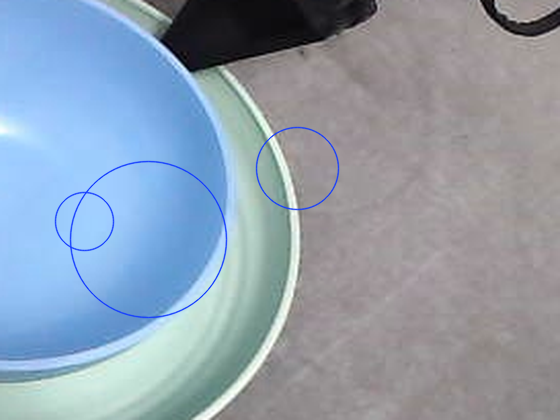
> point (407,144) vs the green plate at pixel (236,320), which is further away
Point (407,144) is further.
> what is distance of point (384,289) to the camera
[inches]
Roughly 14.8 inches from the viewpoint.
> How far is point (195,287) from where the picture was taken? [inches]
About 11.4 inches from the camera.
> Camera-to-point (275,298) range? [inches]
I'd estimate 12.4 inches.
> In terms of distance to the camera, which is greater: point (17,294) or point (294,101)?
Point (294,101) is deeper.
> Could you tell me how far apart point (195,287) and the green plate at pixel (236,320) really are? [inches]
Roughly 1.1 inches in a straight line.
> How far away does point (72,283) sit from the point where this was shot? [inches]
The camera is 12.3 inches from point (72,283).
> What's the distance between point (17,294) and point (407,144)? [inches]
It comes to 7.5 inches.
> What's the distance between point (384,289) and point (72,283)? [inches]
About 5.0 inches apart.
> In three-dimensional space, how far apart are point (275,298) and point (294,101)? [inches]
Straight line: 4.8 inches.
